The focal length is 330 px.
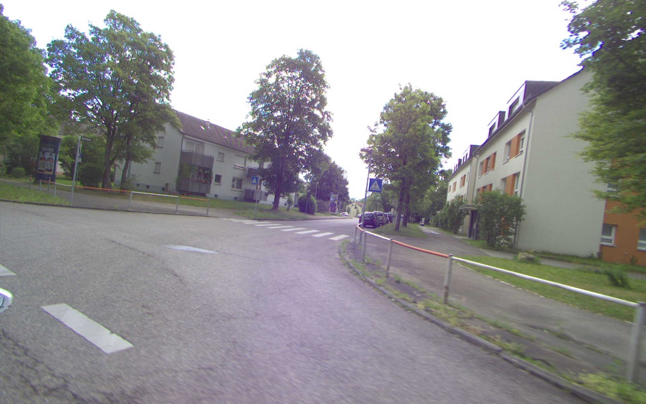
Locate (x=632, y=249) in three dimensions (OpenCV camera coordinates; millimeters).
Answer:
(17600, 2129, 18958)

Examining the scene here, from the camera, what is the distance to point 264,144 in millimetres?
40198

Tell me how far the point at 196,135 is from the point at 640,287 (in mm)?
35311

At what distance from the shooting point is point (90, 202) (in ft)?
62.1

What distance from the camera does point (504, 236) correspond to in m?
20.1

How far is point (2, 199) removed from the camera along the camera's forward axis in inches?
610

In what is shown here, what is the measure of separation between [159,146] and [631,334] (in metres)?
38.3

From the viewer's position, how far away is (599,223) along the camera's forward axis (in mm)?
19371

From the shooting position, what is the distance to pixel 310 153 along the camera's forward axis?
34760 mm

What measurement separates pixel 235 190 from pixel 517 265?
34.1 m

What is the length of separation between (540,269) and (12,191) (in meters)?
25.6

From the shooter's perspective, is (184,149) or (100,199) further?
(184,149)

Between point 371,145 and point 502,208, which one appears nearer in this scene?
point 502,208

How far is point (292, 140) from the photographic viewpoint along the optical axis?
3467 cm

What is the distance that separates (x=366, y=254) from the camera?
37.7ft

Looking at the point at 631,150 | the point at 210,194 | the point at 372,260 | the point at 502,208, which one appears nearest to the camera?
the point at 631,150

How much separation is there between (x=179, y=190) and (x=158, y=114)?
9573mm

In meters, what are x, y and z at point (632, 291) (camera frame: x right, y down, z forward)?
(9.12, 2.30, 9.85)

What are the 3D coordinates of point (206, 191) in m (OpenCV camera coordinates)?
(-12.67, -2.03, 35.52)

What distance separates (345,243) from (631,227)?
17512 mm

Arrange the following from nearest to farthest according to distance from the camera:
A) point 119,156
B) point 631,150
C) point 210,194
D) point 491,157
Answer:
point 631,150 → point 119,156 → point 491,157 → point 210,194

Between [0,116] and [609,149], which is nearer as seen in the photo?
[609,149]

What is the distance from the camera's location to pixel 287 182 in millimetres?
36175
